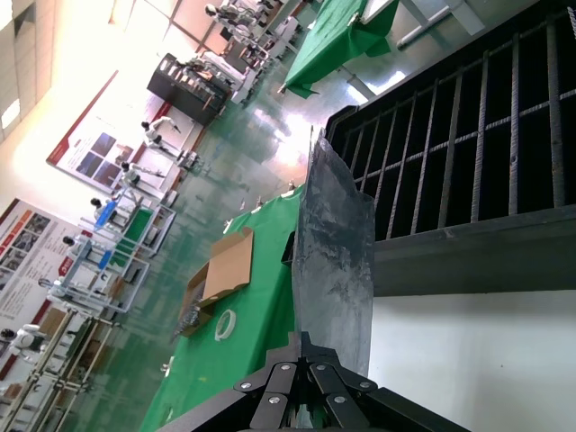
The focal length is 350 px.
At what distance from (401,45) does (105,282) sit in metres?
5.892

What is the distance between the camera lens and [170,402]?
1100 mm

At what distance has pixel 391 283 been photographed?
1.756ft

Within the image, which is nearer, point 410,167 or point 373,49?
point 410,167

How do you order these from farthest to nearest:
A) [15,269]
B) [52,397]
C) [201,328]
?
[15,269] > [52,397] > [201,328]

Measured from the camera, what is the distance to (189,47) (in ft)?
23.881

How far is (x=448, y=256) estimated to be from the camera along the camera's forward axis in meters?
0.393

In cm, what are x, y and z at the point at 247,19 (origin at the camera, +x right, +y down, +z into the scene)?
(-54.5, -281.9, 506.8)

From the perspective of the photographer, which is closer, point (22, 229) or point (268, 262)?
point (268, 262)

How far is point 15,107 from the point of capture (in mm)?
6478

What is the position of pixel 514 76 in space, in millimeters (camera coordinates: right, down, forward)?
(278, -167, 424)

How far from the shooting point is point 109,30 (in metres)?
7.299

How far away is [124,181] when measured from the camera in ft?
21.672

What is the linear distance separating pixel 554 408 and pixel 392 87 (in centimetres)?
49.3

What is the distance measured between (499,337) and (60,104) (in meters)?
8.557

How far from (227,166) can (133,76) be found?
13.266 ft

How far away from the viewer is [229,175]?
16.828 feet

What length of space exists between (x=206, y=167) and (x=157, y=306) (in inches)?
110.40

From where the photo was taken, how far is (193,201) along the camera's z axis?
243.41 inches

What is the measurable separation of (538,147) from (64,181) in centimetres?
798.9

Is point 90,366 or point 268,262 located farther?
point 90,366

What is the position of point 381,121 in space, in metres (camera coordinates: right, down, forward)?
(0.168, -0.164, 0.621)

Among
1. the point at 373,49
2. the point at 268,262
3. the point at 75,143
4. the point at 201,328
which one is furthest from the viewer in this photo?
the point at 75,143
